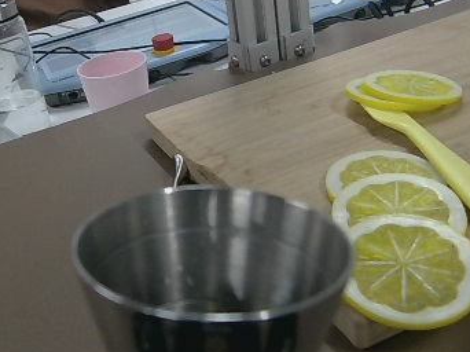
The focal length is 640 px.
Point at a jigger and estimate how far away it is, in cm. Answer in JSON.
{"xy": [212, 283], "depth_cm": 19.4}
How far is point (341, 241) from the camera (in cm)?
17.8
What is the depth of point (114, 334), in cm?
16.1
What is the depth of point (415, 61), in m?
0.46
